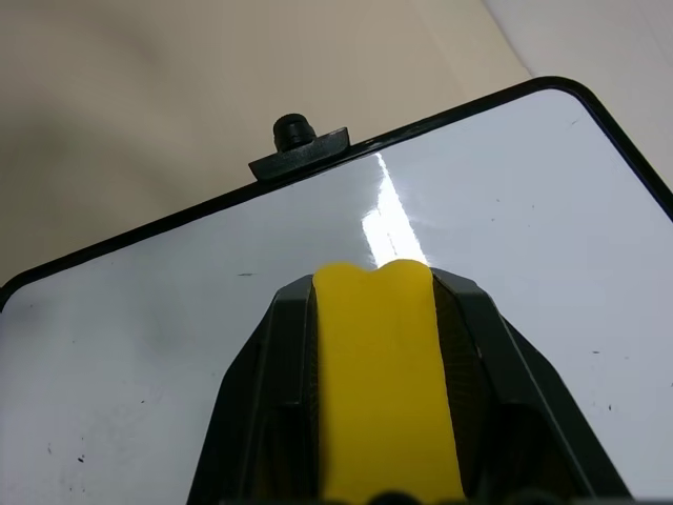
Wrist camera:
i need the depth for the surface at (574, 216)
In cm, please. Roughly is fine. Around 11 centimetres.
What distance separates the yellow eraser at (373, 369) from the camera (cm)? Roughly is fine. Around 8 centimetres.
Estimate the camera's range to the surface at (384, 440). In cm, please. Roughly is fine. Around 8 centimetres.
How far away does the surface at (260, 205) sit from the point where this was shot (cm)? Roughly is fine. Around 12 centimetres.
